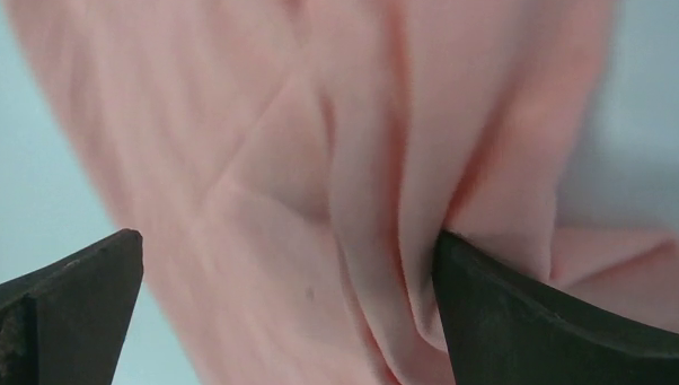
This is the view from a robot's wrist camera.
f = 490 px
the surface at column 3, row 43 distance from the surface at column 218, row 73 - 0.118m
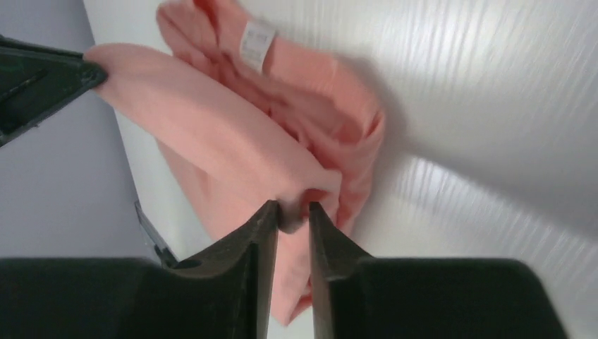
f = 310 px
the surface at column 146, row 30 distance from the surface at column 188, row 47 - 0.175m
